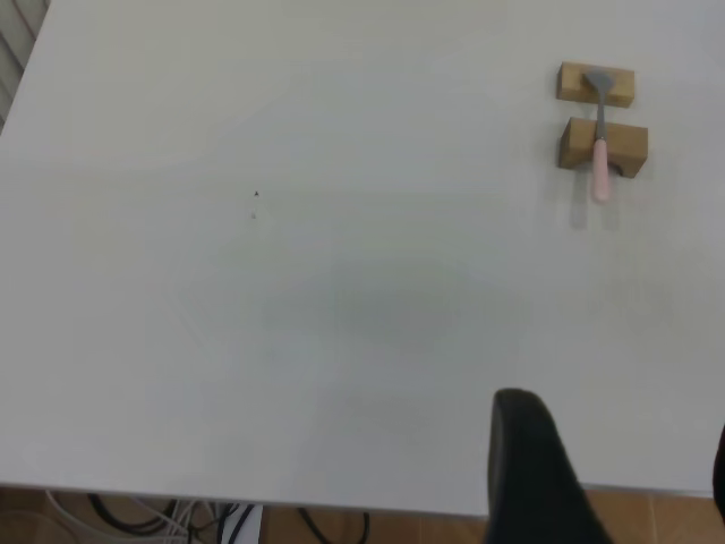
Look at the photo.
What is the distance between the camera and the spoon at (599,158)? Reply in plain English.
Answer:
It's 549 mm away.
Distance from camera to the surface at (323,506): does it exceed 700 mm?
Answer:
no
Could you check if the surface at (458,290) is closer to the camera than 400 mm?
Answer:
no
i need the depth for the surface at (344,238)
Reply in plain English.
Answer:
I'd estimate 553 mm.
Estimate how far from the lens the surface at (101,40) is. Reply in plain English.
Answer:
Maybe 647 mm.
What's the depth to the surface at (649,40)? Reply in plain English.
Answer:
Around 652 mm.
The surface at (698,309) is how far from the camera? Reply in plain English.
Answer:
Close to 528 mm.
